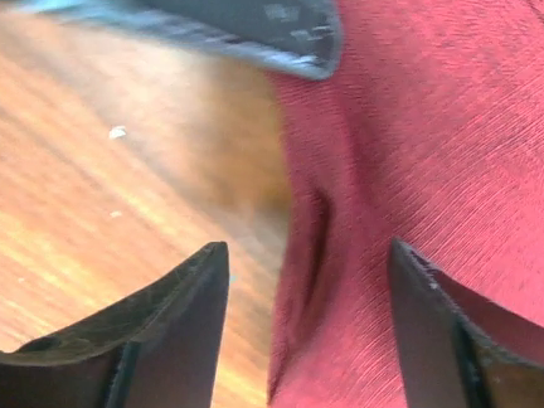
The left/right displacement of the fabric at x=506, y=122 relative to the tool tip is 6 centimeters to the right.
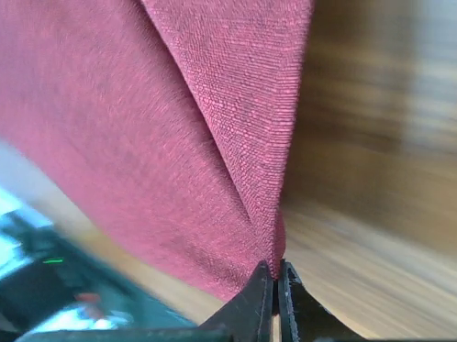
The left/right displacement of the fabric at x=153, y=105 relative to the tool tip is 7 centimeters to the left.
